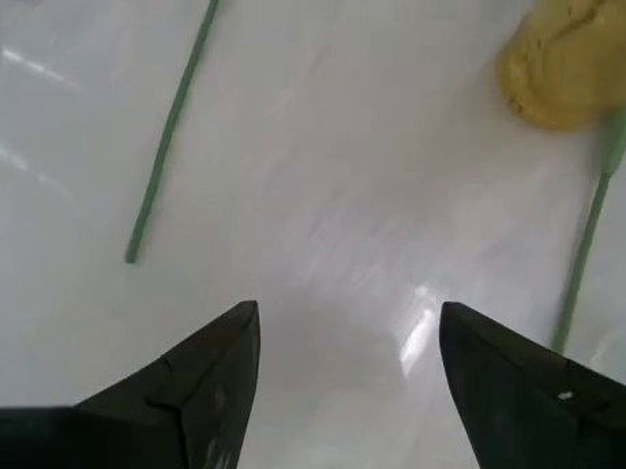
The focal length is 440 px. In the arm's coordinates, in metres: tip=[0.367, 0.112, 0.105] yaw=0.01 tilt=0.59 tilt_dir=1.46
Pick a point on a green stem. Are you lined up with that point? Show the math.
Green stem: pixel (176, 108)
Going straight down, the gripper lands at: (314, 334)
Error right in the image ≈ -0.072 m
Error up in the image ≈ 0.114 m
Image right, in the arm's axes = (cos(yaw), sin(yaw)) = (cos(0.01), sin(0.01)) = (1.000, 0.010)
Image up, in the arm's axes = (-sin(yaw), cos(yaw)) = (-0.010, 1.000)
Move = error right × image right + error up × image up = -0.072 × (1.000, 0.010) + 0.114 × (-0.010, 1.000) = (-0.073, 0.113) m
Goal = tip + move = (0.367, 0.112) + (-0.073, 0.113) = (0.294, 0.225) m
Distance to move = √((-0.073)² + 0.113²) = 0.135 m
Lined up (within 0.02 m)? 0.135 ≥ 0.02, so no
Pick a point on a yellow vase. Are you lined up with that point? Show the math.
Yellow vase: pixel (592, 48)
Going straight down, the gripper lands at: (314, 334)
Error right in the image ≈ 0.110 m
Error up in the image ≈ 0.115 m
Image right, in the arm's axes = (cos(yaw), sin(yaw)) = (cos(0.01), sin(0.01)) = (1.000, 0.010)
Image up, in the arm's axes = (-sin(yaw), cos(yaw)) = (-0.010, 1.000)
Move = error right × image right + error up × image up = 0.110 × (1.000, 0.010) + 0.115 × (-0.010, 1.000) = (0.109, 0.116) m
Goal = tip + move = (0.367, 0.112) + (0.109, 0.116) = (0.476, 0.228) m
Distance to move = √(0.109² + 0.116²) = 0.159 m
Lined up (within 0.02 m)? 0.159 ≥ 0.02, so no
